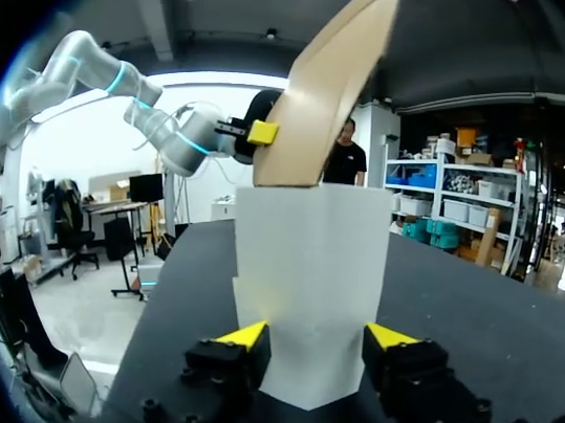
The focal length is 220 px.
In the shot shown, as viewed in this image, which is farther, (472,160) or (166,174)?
(472,160)

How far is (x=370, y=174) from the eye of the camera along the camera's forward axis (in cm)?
350.0

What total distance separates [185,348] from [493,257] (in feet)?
8.997

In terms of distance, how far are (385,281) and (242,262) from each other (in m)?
0.292

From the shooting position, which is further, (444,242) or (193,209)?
(193,209)

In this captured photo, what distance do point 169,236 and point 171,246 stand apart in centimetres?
15.1

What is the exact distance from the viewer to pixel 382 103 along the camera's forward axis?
330.1 cm

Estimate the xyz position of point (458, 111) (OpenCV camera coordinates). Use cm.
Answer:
(268.6, -176.4, 241.3)

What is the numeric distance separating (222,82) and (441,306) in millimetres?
3372

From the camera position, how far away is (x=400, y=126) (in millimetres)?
3540

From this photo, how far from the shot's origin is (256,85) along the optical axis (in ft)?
9.556

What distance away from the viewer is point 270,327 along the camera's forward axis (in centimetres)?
10.2

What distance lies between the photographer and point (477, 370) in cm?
9.7

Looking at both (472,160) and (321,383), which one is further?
(472,160)

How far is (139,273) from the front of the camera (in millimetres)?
1394

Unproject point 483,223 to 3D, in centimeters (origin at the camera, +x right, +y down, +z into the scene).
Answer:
(218.5, 4.7, 165.9)

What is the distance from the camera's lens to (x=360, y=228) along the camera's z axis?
9.0cm
